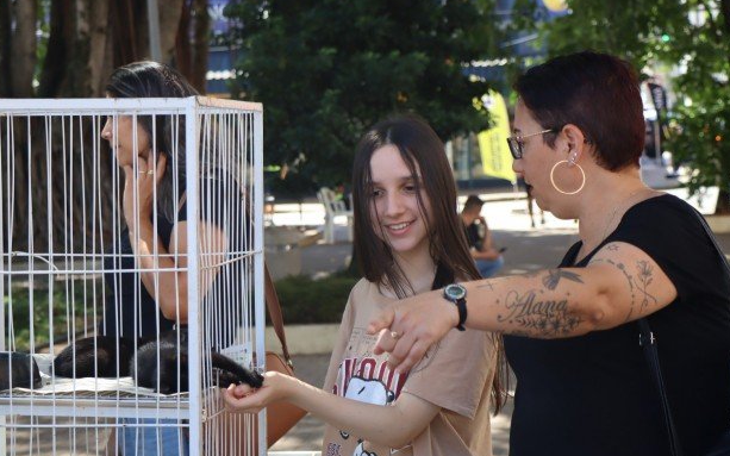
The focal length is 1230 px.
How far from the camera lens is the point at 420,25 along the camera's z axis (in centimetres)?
1274

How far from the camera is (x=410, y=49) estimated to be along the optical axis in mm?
12583

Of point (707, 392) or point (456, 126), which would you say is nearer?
point (707, 392)

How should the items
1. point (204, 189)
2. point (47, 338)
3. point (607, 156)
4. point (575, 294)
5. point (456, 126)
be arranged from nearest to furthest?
point (575, 294) < point (607, 156) < point (204, 189) < point (47, 338) < point (456, 126)

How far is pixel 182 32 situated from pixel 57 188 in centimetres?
318

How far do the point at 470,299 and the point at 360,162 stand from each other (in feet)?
3.47

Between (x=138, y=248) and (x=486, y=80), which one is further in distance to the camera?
(x=486, y=80)

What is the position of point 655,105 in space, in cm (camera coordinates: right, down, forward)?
(569, -241, 2418)

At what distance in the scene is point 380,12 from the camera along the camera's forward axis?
1252 cm

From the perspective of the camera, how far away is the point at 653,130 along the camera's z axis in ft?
93.2

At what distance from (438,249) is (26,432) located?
16.7ft

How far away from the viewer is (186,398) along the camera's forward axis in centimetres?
270

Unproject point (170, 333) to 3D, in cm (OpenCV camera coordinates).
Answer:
(-46, 25, 289)

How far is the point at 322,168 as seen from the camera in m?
12.2

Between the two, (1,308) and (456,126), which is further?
(456,126)

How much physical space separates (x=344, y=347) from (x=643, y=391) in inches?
34.8

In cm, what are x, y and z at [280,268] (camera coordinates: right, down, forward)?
(-105, 50, 1524)

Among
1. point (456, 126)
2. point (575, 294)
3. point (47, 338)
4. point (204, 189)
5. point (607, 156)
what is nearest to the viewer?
point (575, 294)

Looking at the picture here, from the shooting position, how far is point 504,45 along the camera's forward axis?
15.1 meters

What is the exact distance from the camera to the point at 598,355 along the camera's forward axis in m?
2.40

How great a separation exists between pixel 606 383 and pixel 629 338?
100 mm

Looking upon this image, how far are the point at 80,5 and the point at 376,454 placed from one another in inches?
456

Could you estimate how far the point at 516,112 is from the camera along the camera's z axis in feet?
8.26
